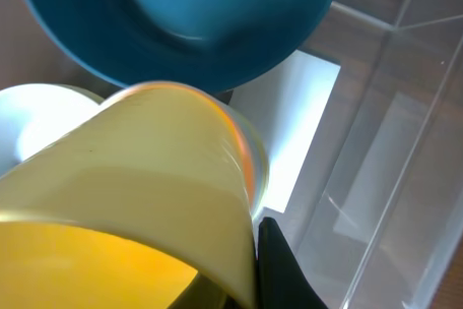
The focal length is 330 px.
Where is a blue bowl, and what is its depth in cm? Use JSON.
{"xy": [191, 13], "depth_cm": 23.2}
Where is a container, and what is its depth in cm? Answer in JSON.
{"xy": [437, 31], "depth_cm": 25.7}
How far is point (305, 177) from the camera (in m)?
0.266
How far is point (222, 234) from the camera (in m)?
0.073
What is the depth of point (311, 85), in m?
0.257
